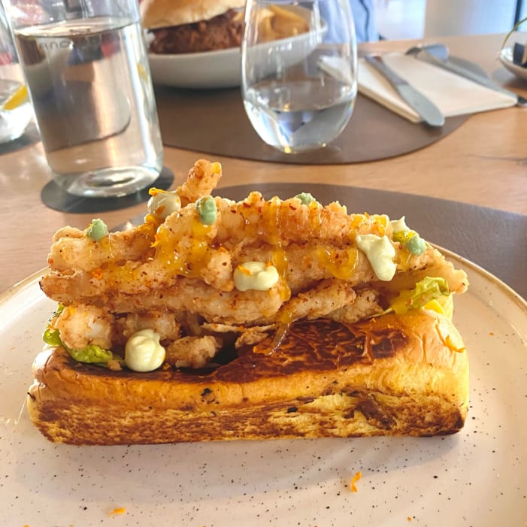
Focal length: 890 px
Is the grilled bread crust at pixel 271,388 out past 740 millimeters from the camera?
no
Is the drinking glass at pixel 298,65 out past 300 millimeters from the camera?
yes
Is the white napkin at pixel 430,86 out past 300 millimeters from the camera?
yes
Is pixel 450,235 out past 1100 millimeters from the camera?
no
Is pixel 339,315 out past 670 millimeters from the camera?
no
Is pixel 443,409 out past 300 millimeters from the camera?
yes
